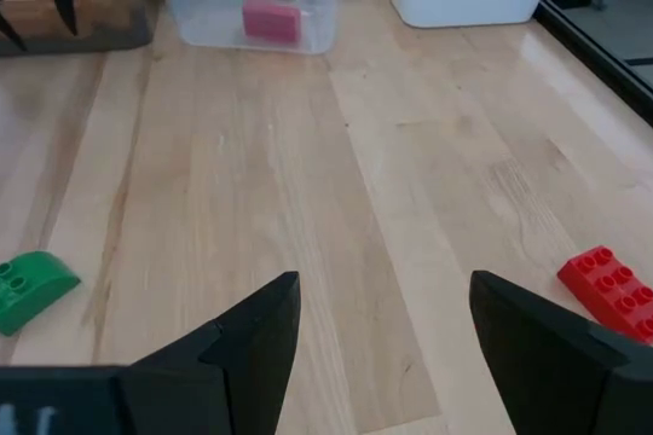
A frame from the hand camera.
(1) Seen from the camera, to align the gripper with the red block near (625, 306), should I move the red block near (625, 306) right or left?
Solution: left
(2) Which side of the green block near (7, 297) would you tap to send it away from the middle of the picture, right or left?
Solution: right
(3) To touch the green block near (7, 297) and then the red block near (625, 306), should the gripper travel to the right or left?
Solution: right
